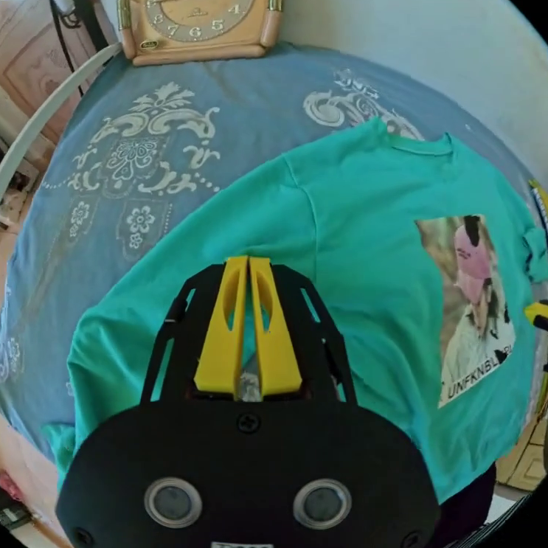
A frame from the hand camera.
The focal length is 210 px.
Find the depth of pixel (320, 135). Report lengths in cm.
27.2 centimeters
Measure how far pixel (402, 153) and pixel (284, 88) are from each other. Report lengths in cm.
23.7 centimeters
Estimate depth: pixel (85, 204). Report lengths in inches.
8.4 inches
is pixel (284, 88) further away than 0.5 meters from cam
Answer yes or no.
no
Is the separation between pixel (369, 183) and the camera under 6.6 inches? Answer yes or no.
no
